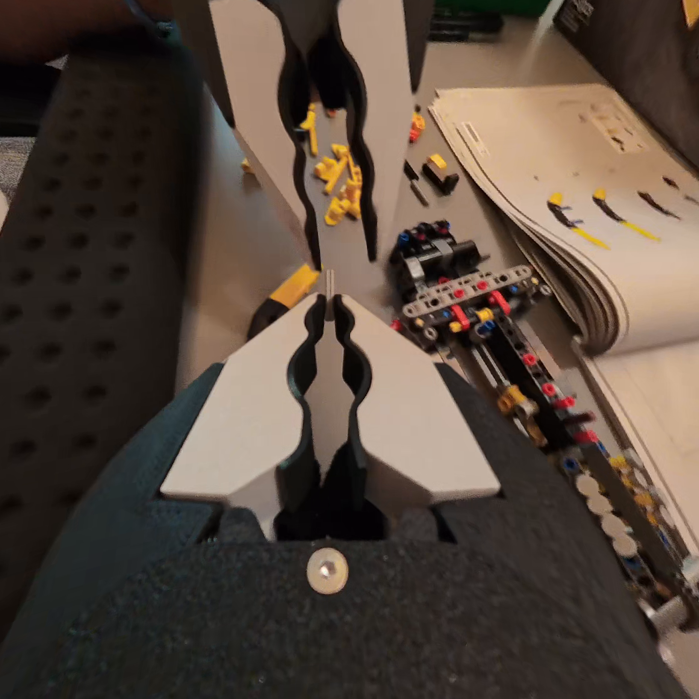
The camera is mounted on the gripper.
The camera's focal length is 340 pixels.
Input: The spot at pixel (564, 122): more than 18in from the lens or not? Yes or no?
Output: No.
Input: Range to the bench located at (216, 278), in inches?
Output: 8.1in.
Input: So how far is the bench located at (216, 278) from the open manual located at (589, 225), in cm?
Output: 25.0cm.
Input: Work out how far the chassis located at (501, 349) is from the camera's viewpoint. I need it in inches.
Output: 7.4in.
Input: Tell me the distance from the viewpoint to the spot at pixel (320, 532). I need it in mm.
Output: 165mm.
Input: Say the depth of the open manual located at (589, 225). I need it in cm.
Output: 23.9cm.
